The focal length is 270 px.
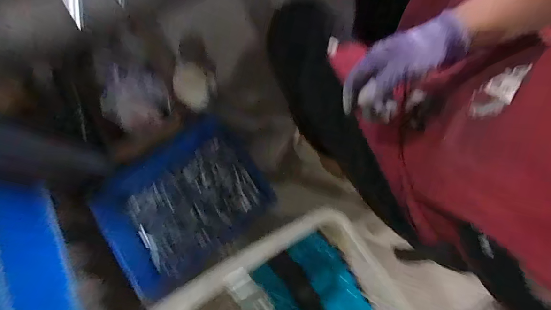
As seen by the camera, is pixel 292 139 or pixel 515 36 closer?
pixel 515 36

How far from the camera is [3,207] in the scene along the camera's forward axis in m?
0.598

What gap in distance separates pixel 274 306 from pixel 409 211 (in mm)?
524

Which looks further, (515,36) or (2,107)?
(2,107)

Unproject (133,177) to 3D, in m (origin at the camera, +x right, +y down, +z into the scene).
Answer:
(-0.404, 0.064, 0.773)

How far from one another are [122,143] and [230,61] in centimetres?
45.9

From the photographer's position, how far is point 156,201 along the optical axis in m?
0.783

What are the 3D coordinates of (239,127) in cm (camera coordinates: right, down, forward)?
(-10.8, -8.3, 81.6)

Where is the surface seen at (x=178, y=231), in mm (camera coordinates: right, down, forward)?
(-278, 218, 773)

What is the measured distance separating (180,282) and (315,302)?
0.367m

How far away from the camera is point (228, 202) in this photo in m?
0.809

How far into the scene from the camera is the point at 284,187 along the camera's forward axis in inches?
31.74

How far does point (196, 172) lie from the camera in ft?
2.656

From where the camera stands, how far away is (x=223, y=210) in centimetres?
80.4

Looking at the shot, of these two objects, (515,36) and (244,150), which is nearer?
(515,36)

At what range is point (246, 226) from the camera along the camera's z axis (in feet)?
2.643

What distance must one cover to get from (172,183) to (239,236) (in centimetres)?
25.3

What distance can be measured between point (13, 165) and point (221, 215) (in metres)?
0.506

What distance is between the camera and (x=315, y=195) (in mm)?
822

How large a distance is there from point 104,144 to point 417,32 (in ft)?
2.562

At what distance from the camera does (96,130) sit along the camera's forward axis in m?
0.739
